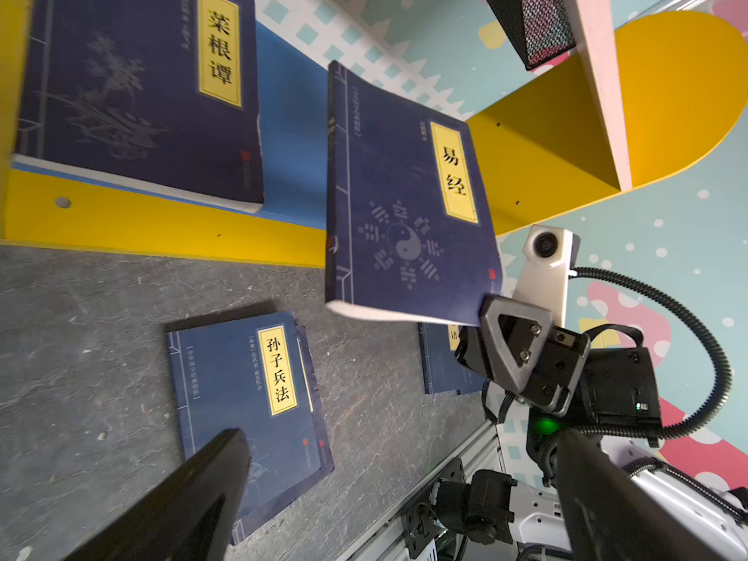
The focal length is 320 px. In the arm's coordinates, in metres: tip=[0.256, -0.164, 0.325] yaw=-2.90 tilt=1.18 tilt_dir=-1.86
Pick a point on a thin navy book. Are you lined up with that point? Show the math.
Thin navy book: at (241, 364)
Spot straight below the gripper: (118, 442)
Error right in the image ≈ 0.081 m
Error up in the image ≈ 0.072 m
Image right, in the arm's axes = (cos(yaw), sin(yaw)) = (cos(-2.90), sin(-2.90)) = (-0.971, -0.239)
Image up, in the arm's axes = (-sin(yaw), cos(yaw)) = (0.239, -0.971)
Move = error right × image right + error up × image up = 0.081 × (-0.971, -0.239) + 0.072 × (0.239, -0.971) = (-0.061, -0.089) m
Goal = tip + move = (0.256, -0.164) + (-0.061, -0.089) = (0.195, -0.253) m
Distance to move = √((-0.061)² + (-0.089)²) = 0.108 m
Lined up (within 0.02 m)? 0.108 ≥ 0.02, so no
